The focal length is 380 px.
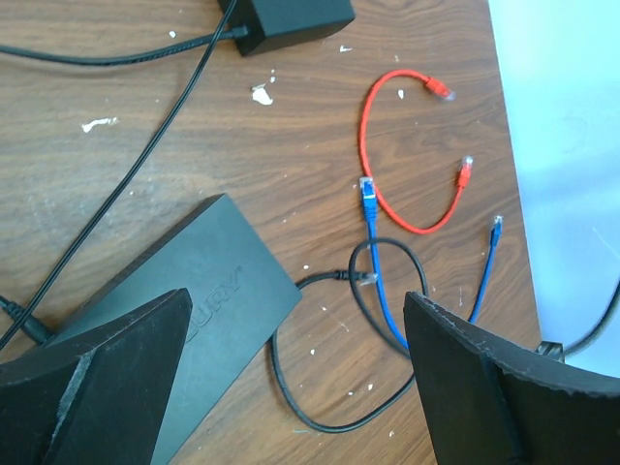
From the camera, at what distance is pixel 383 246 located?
389 mm

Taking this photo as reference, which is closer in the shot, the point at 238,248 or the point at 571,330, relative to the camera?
the point at 238,248

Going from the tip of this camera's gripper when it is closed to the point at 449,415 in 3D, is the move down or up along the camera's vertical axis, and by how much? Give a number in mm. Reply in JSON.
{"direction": "down", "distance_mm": 20}

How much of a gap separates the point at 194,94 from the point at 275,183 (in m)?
0.089

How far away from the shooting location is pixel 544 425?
57 mm

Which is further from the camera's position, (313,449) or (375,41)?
(375,41)

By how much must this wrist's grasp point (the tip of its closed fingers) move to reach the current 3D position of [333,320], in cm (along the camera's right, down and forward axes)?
(2.4, 5.2, 19.4)

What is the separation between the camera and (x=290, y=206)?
31.6 cm

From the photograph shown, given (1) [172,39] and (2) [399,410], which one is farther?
(2) [399,410]

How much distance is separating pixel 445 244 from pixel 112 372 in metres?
0.427

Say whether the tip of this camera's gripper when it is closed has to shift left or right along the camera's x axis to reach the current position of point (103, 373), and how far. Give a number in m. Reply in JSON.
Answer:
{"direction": "left", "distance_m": 0.041}

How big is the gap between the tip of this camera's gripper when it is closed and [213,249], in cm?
11.3

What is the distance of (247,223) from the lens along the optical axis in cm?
26.1

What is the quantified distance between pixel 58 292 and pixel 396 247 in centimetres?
30.1

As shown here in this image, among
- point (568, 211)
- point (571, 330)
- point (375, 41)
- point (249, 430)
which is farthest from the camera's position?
point (571, 330)

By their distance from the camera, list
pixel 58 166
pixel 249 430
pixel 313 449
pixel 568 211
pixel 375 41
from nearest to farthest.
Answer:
pixel 58 166
pixel 249 430
pixel 313 449
pixel 375 41
pixel 568 211

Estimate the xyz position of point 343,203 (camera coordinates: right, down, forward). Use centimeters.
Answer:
(2.5, -3.0, 35.4)

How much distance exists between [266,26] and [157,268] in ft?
0.597

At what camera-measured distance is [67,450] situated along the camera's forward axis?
2.92 inches

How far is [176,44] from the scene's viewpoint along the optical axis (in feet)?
0.796

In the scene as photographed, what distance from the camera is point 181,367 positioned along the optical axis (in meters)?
0.227

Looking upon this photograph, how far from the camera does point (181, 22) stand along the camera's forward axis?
0.260m

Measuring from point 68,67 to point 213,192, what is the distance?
112 millimetres

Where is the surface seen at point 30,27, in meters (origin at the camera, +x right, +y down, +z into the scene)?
(-0.158, -0.115, 0.207)

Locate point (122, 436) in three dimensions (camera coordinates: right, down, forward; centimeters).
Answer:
(-5.0, 5.2, 9.6)

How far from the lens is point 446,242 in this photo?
0.464 metres

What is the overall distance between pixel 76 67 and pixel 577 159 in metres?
0.654
